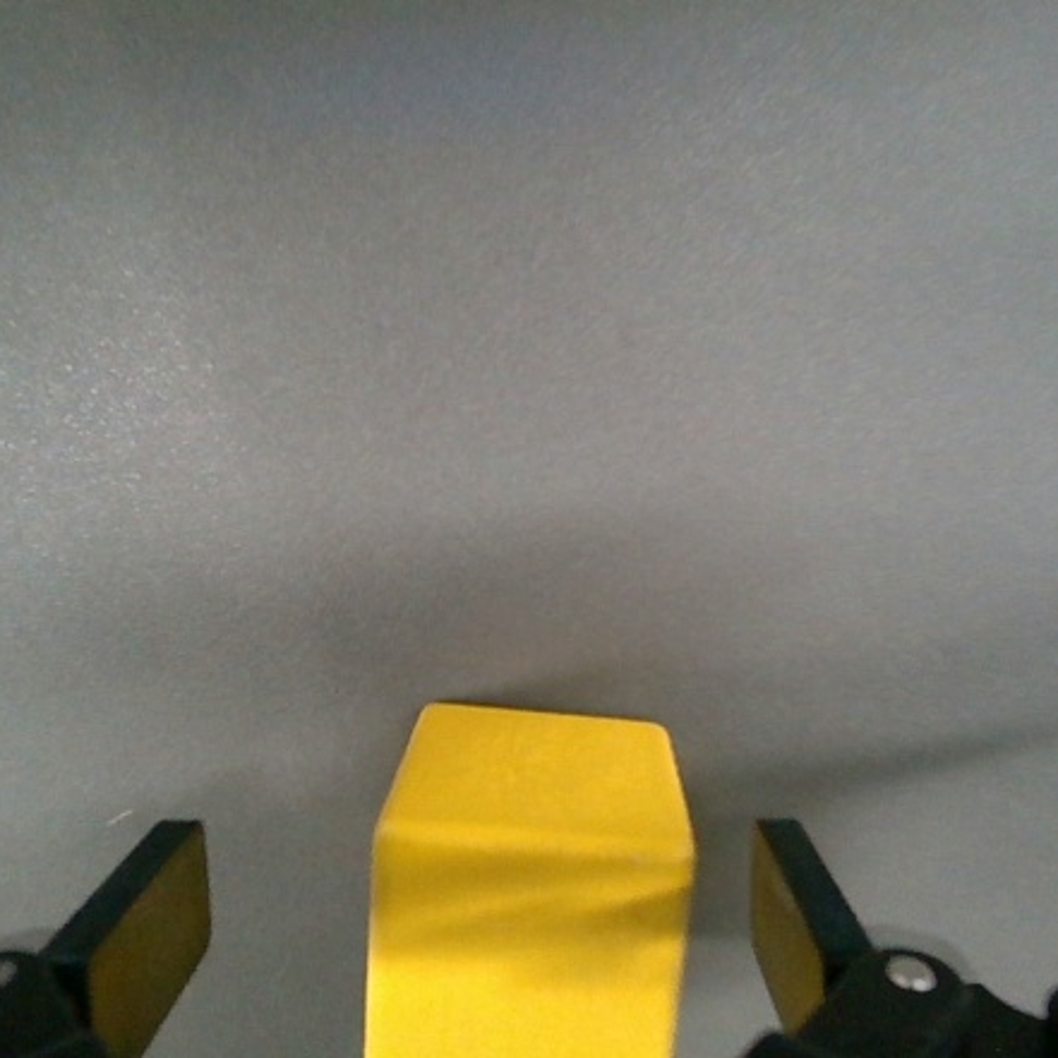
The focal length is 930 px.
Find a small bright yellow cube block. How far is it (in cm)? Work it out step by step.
Location: (533, 855)
Endpoints: (374, 898), (687, 914)
Size in pixels = sqrt((687 - 374)**2 + (914 - 898)**2) = 313 px
Physical size ~ 4.6 cm
Distance = focal length * physical size / size in pixels = 930 * 4.6 / 313 = 13.7 cm
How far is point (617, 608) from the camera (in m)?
0.181
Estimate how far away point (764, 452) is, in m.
0.175
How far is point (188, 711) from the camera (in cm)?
18.7
